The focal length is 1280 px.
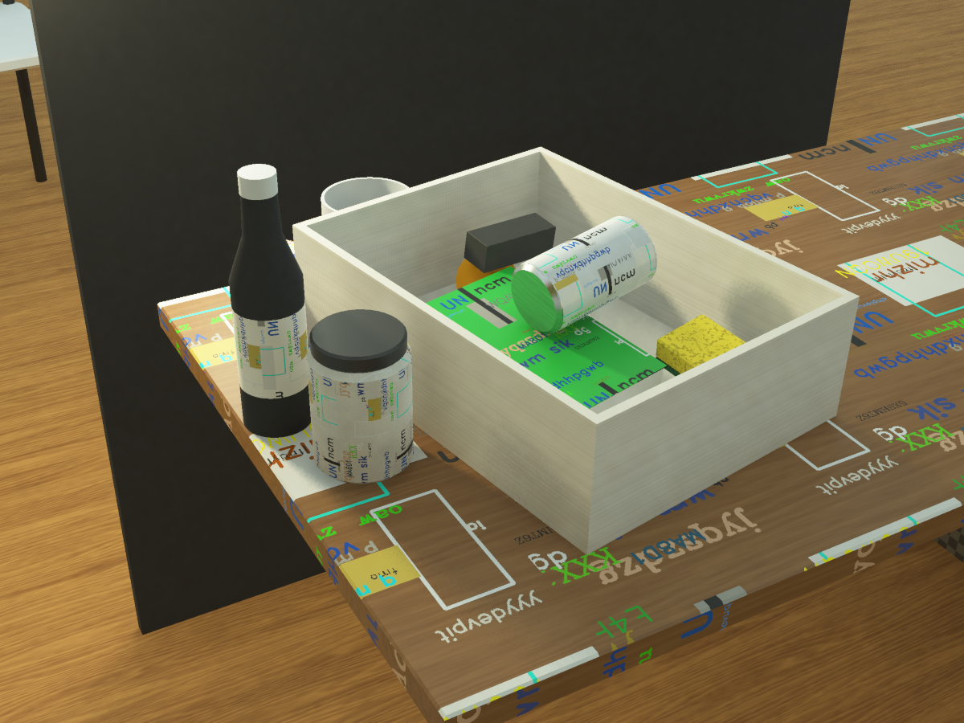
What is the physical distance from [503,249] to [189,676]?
964 millimetres

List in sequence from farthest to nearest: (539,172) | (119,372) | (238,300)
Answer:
(119,372)
(539,172)
(238,300)

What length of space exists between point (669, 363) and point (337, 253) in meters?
0.30

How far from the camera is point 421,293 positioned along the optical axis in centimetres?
128.8

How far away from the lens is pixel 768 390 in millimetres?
1029

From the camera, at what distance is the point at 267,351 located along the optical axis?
1039mm

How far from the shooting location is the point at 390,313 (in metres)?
1.07

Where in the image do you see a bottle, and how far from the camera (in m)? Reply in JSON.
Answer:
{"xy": [268, 313], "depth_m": 1.021}

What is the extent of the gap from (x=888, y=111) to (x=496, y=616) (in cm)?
326.6

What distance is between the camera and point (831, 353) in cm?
107.0

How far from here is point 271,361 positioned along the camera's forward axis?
1.04 meters

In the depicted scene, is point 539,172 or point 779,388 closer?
point 779,388

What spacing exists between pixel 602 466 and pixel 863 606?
4.002 ft

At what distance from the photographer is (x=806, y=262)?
4.498 ft

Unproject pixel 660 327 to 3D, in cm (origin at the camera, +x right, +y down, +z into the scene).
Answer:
(17.4, -3.3, 124.3)

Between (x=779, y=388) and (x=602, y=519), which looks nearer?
(x=602, y=519)

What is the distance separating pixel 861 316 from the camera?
4.181ft

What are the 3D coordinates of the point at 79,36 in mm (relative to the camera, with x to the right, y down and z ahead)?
(-458, -370, 1454)

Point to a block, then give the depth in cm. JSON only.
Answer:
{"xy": [508, 242], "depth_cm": 120.2}
